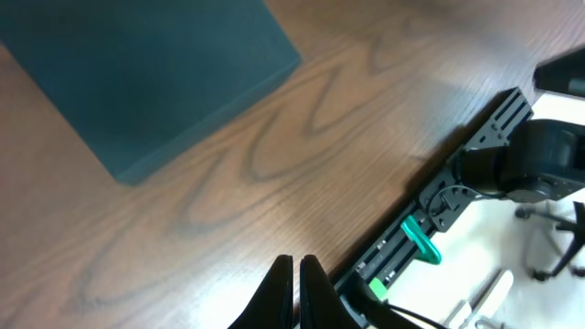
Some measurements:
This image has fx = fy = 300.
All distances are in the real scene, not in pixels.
**Question:** Distance of pixel (10, 117) relative to pixel (154, 260)? Reply in plain English.
**Answer:** The distance from pixel (154, 260) to pixel (10, 117) is 0.194 m.

**Question:** Depth to pixel (80, 136), please. Reply in plain English.
**Answer:** Along the camera's viewing axis, pixel (80, 136) is 0.225 m out.

**Question:** Let me know the depth of pixel (154, 260). Reply in plain English.
**Answer:** The distance from the camera to pixel (154, 260) comes out to 0.311 m.

**Question:** Can you tell me which is farther away, pixel (340, 291) or pixel (10, 117)? Reply in plain English.
**Answer:** Comparing how far pixel (340, 291) and pixel (10, 117) are from the camera, the farther is pixel (340, 291).

**Question:** Estimate the real-world distance between pixel (340, 291) and pixel (228, 96). Reply in plain English.
**Answer:** Straight-line distance, pixel (340, 291) to pixel (228, 96): 0.261 m.

